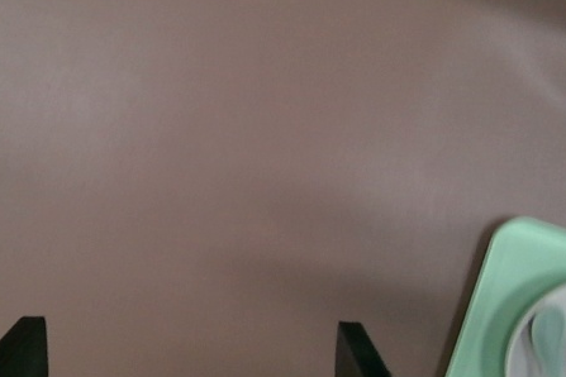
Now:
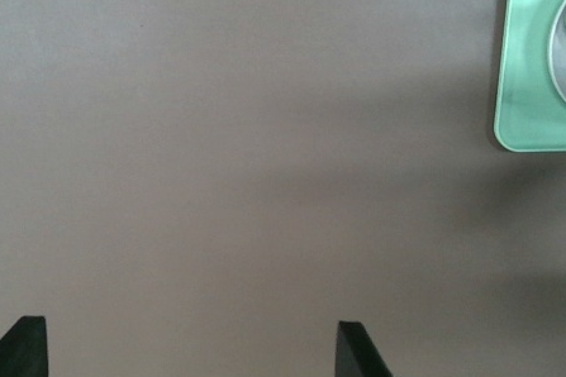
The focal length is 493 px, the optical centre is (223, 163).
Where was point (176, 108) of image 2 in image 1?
[89, 283]
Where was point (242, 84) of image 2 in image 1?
[170, 281]
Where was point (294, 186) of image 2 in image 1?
out of view
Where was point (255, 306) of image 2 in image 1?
out of view
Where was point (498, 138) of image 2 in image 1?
out of view
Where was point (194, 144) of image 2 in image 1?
[95, 330]
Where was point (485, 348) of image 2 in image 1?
out of view
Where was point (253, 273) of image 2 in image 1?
out of view
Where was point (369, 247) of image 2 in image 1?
out of view
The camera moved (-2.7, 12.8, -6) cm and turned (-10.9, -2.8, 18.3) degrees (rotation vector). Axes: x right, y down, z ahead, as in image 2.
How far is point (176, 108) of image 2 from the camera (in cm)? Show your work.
Same point in image 1: (89, 283)
Lens distortion: small
Corrected for the turn = (89, 283) rotated by (10.9, 2.8, -18.3) degrees = (146, 218)
Disparity in y = 218 − 108 = 110 px
Pixels from centre = 218 − 163 = 55 px
Depth = (focal length × move down − pixels from centre × move ahead) / disparity = (493 × 12.8 − 55 × (-6)) / 110 = (6310.4 − (-330)) / 110 = 6640.4 / 110 = 60.4 cm
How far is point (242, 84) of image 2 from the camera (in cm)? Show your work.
Same point in image 1: (170, 281)
Lens distortion: small
Corrected for the turn = (170, 281) rotated by (10.9, 2.8, -18.3) degrees = (219, 193)
Disparity in y = 193 − 84 = 109 px
Pixels from centre = 193 − 163 = 30 px
Depth = (focal length × move down − pixels from centre × move ahead) / disparity = (493 × 12.8 − 30 × (-6)) / 109 = (6310.4 − (-180)) / 109 = 6490.4 / 109 = 59.5 cm
